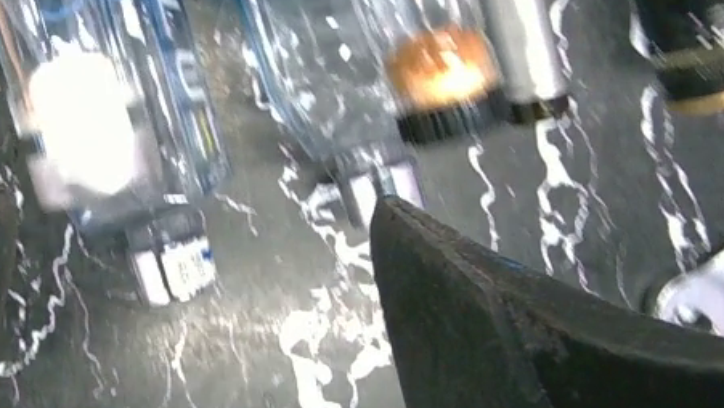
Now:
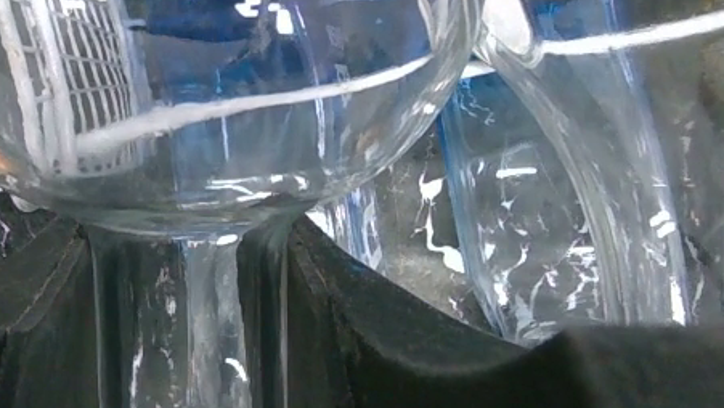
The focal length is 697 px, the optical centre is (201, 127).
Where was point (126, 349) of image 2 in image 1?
moved
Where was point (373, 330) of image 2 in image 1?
on the gripper
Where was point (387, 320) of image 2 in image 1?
on the gripper
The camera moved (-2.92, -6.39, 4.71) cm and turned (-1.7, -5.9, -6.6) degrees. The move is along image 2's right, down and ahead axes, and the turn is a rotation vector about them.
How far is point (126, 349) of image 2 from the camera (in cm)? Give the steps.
In image 1: it moved, so can't triangulate
Depth ≈ 11.7 cm
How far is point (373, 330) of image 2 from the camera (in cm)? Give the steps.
In image 1: it moves with the camera, so can't triangulate
Depth ≈ 7.7 cm
